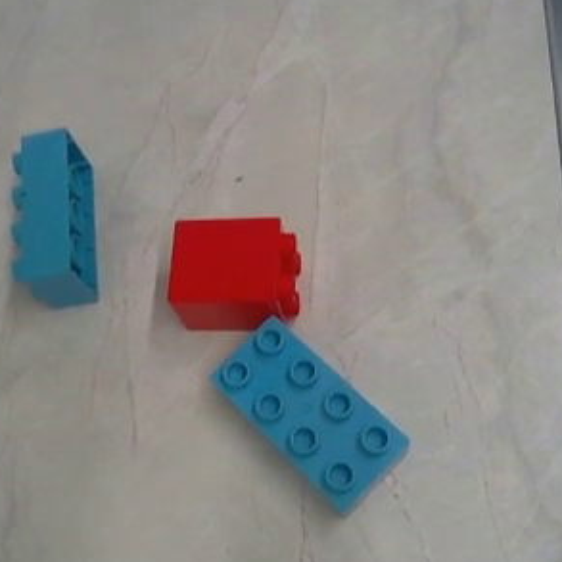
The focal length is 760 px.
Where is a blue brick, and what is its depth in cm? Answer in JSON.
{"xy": [317, 421], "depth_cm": 24.6}
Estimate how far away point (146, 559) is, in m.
0.257
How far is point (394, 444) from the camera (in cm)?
23.9
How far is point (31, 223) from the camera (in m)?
0.282
